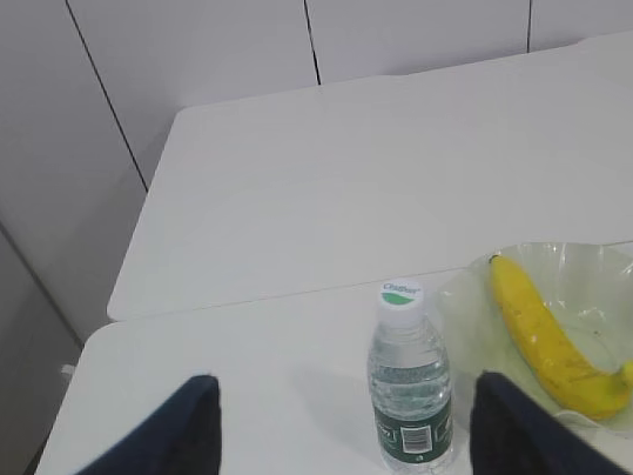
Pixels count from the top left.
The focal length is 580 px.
With the gripper as reference, the banana at pixel (545,340) sits to the right.
The remaining forward travel before the fingers are even with the banana at pixel (545,340) is 339 millimeters.
The left/right displacement of the bottle at pixel (410,393) relative to the tool tip is 48 millimeters right.
The forward offset of the bottle at pixel (410,393) from the gripper's fingertips along the gripper's pointing direction is 230 millimeters.
